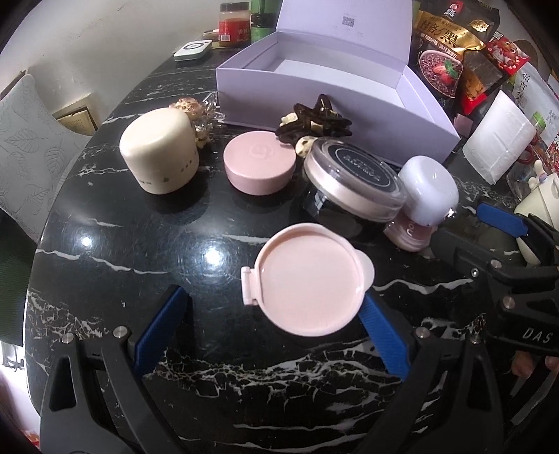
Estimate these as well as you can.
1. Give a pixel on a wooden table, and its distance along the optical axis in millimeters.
This photo doesn't show any wooden table.
2. Locate a pink round case and estimate the distance from the camera (millimeters).
(261,162), 136 millimeters
3. Where in the image do you see the black marble table, and how far from the camera (in millimeters)?
(139,244), 127 millimeters
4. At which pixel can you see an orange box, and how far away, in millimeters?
No orange box in view, so I can't say.
5. Give a pixel on a flat pink compact, and its distance along the optical axis in millimeters.
(311,279), 104 millimeters
